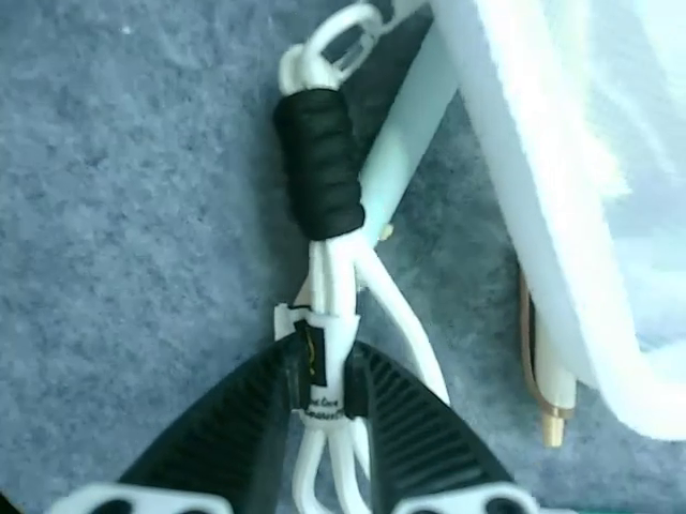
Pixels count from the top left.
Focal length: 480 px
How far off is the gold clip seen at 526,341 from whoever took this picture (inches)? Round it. That's 5 inches.
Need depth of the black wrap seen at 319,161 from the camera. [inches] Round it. Roughly 4 inches.
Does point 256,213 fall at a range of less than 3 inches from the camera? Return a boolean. False
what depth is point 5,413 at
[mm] About 139 millimeters from the camera.
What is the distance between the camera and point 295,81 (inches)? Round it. The camera is 4 inches from point 295,81.
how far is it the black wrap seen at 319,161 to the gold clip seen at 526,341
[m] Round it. That's roughly 0.07 meters.
